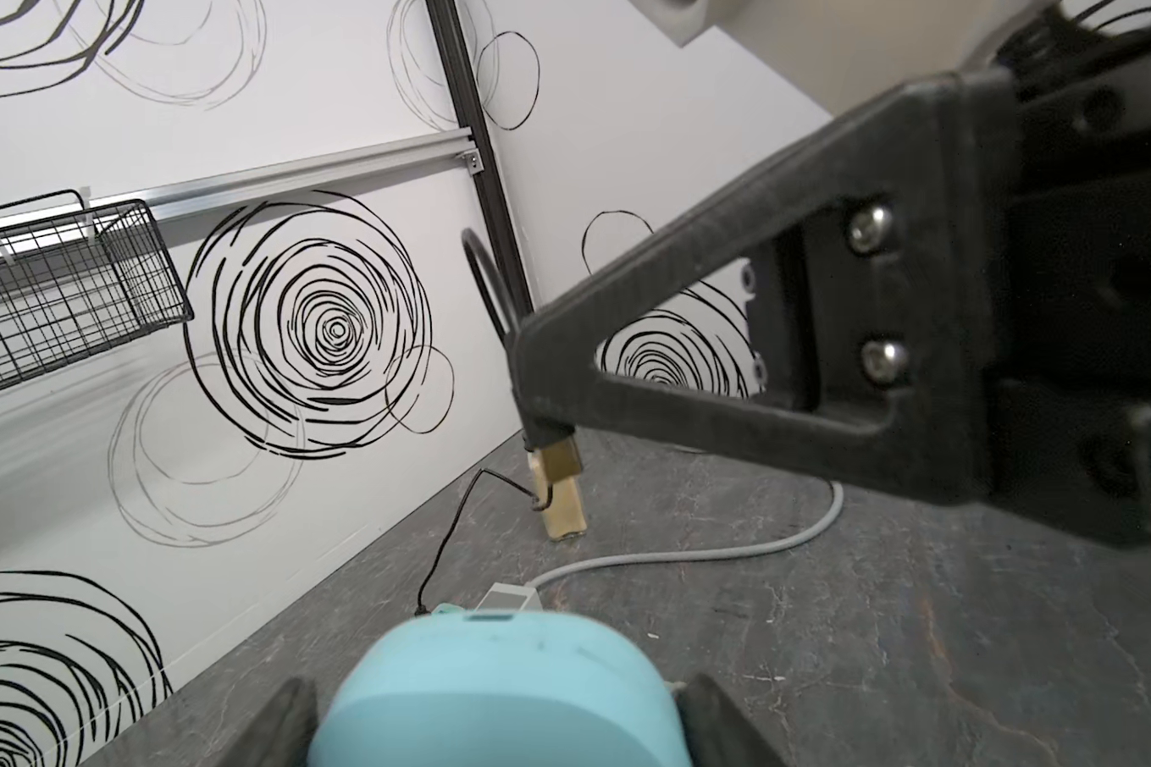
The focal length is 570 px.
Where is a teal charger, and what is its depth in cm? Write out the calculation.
Pixel: (495, 752)
Edge pixels: (313, 740), (683, 740)
Size in the image = 683 - 313 = 370 px
Actual size ~ 5.1 cm
Depth = focal length * actual size / size in the image = 570 * 5.1 / 370 = 7.9 cm
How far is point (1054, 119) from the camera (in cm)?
9.0
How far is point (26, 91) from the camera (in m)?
0.508
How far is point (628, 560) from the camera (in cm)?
50.6
